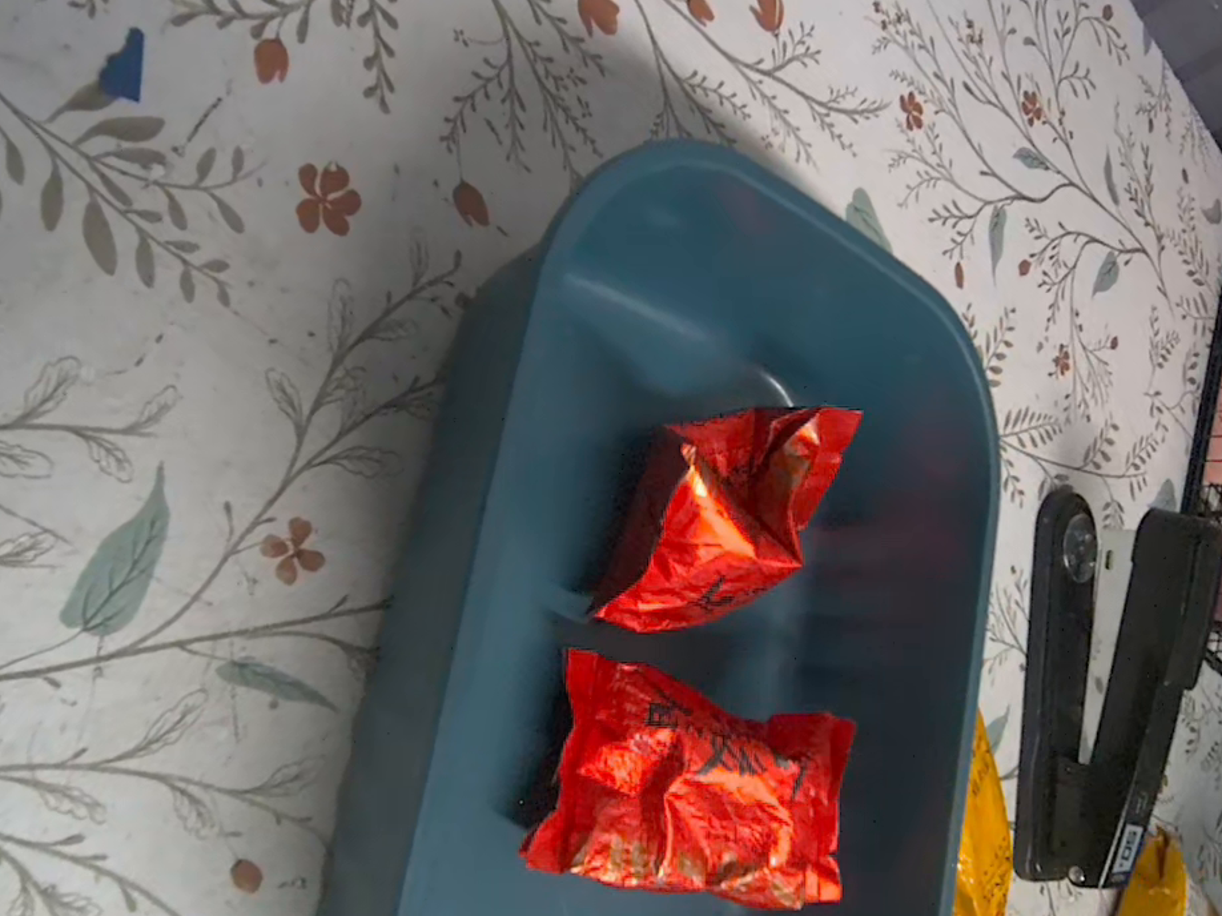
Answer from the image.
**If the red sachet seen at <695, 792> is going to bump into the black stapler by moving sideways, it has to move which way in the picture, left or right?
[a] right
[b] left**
[a]

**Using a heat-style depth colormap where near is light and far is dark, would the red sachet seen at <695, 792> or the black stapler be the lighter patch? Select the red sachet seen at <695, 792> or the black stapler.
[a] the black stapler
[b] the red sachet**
[b]

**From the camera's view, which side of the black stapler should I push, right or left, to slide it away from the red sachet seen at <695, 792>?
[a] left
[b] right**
[a]

